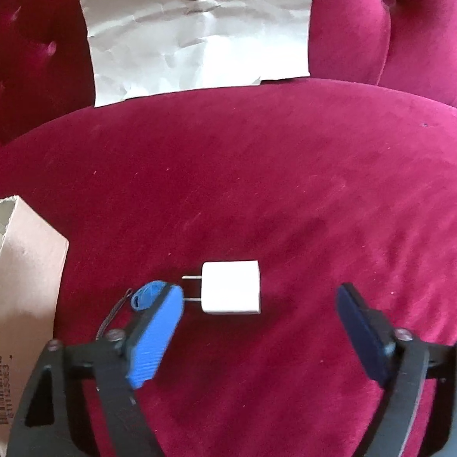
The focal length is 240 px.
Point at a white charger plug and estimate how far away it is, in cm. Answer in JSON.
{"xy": [232, 293], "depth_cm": 11.7}
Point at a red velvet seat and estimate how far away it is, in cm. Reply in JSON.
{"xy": [342, 193], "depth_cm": 17.4}
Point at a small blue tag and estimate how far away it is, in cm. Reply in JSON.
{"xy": [148, 294], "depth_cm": 13.5}
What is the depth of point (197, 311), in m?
0.14
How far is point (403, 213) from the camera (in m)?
0.17
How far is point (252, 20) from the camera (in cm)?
21.9
